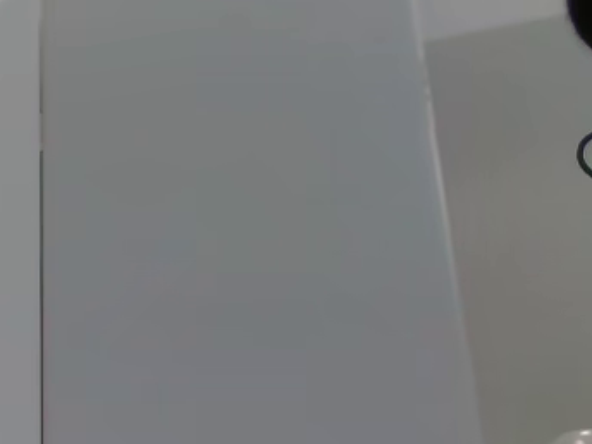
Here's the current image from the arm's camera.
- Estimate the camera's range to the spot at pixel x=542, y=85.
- roughly 2105 mm
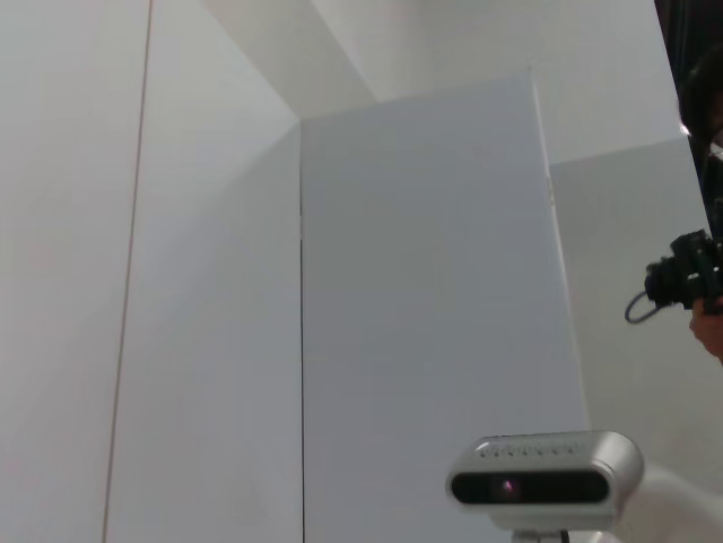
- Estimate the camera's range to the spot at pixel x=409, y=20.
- roughly 2143 mm
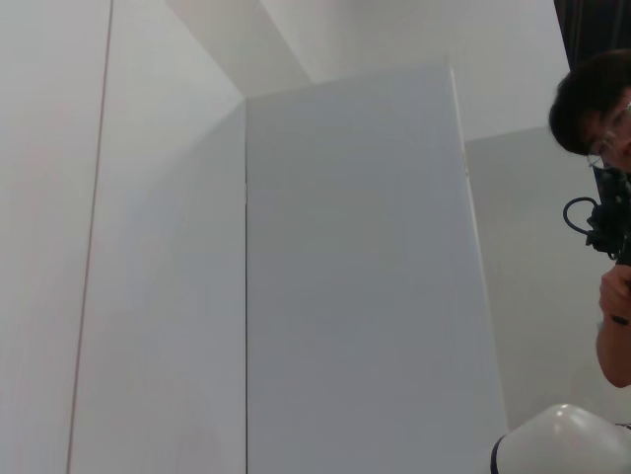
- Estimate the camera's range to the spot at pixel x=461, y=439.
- roughly 845 mm
